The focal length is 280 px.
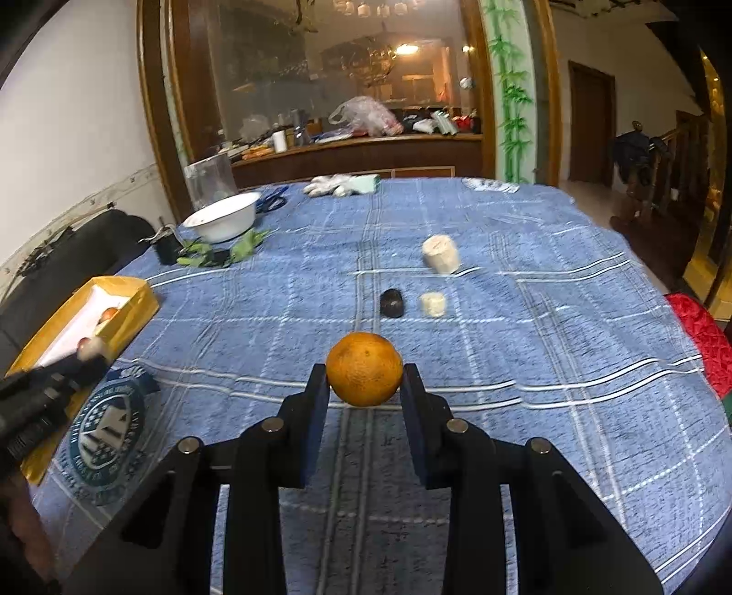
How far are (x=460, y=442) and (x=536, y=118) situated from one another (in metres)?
1.146

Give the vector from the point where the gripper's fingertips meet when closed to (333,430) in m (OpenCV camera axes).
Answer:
(-0.019, 0.042, 0.030)

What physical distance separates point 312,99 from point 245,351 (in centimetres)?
108.0

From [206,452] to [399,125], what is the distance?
0.973 metres

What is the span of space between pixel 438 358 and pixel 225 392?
0.533 feet

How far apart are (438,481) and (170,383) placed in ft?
0.766

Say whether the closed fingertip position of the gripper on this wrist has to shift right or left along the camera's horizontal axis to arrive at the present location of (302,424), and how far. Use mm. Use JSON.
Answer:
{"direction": "left", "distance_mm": 19}

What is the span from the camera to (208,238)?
41.4 centimetres

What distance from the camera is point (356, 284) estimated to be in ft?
0.912

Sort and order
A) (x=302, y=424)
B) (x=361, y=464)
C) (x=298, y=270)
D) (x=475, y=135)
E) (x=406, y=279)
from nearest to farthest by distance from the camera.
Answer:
1. (x=302, y=424)
2. (x=361, y=464)
3. (x=406, y=279)
4. (x=298, y=270)
5. (x=475, y=135)

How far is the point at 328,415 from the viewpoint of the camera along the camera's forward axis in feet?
0.554

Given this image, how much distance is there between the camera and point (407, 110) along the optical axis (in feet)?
2.722

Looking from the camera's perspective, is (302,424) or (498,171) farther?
(498,171)

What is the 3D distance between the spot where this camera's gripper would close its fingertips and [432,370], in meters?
0.075

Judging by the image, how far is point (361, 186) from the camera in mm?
530

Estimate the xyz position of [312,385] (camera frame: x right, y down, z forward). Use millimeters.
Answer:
(-19, 31, 101)

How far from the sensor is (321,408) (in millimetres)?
96

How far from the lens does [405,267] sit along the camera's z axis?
0.971 ft

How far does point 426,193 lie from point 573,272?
31.2cm

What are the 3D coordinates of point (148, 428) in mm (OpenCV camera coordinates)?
(-171, 101, 160)

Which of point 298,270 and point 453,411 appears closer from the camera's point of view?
point 453,411

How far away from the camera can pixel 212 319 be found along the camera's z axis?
265 millimetres

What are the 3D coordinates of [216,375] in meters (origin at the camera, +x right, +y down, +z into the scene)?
(-0.120, 0.060, 0.204)

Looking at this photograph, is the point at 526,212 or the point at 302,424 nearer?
the point at 302,424

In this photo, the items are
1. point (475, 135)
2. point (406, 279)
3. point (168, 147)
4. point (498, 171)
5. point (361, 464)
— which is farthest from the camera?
point (168, 147)

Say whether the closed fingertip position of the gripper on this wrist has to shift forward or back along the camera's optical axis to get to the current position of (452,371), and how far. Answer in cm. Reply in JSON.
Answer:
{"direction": "forward", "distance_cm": 5.5}

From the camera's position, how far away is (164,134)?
0.978 m
